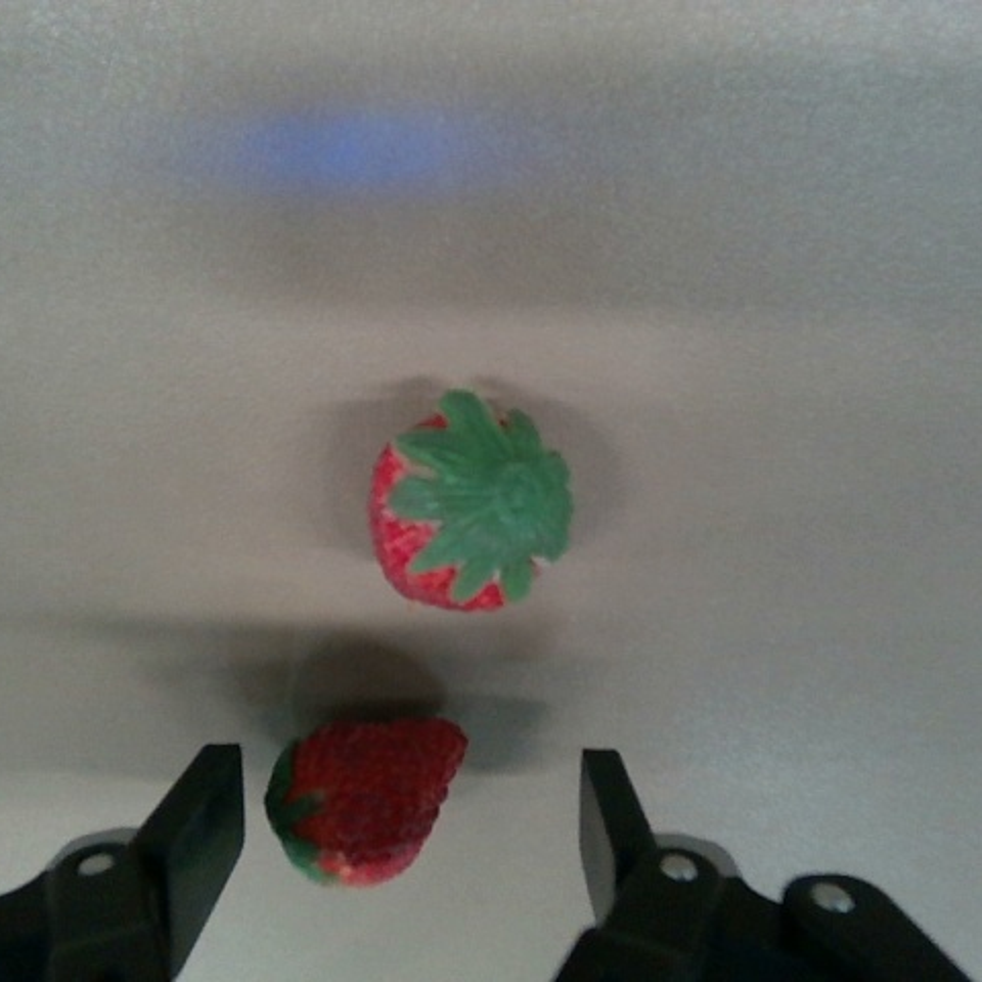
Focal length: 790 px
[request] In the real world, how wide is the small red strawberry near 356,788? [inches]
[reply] 1.3 inches.
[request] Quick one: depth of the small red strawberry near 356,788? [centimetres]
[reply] 14.5 centimetres.
